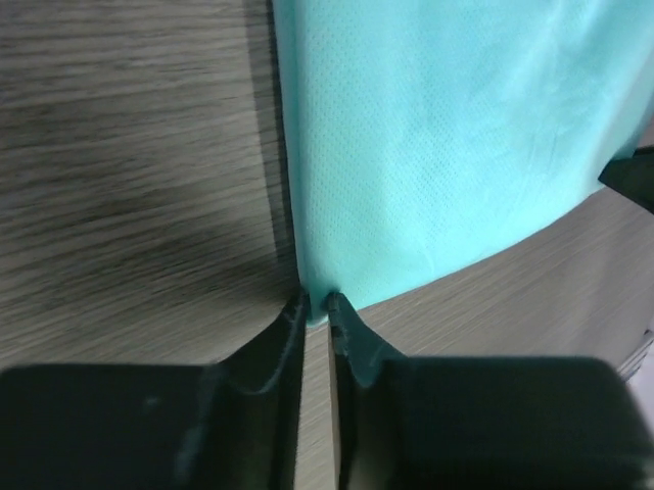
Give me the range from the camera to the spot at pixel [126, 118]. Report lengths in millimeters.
95 millimeters.
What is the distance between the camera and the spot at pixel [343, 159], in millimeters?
I'd estimate 132 millimeters.
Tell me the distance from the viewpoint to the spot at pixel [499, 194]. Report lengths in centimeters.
18.4 centimeters, roughly.
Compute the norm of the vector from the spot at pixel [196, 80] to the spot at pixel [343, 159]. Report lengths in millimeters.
Estimated: 51 millimeters.
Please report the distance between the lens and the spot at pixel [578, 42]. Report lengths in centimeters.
Looks like 16.6 centimeters.
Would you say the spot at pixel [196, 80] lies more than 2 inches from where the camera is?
Yes
